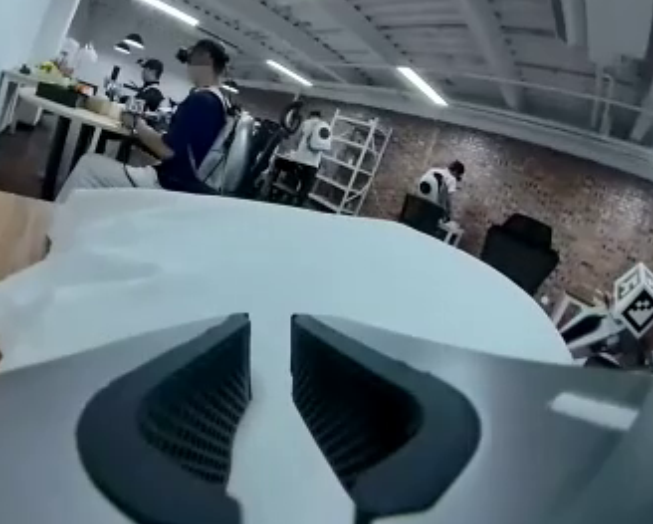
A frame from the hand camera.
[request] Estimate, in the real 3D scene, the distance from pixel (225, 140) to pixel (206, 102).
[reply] 0.2 metres
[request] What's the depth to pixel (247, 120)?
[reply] 1.3 metres
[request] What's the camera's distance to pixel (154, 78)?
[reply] 2.4 metres
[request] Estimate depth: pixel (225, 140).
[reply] 1.3 metres
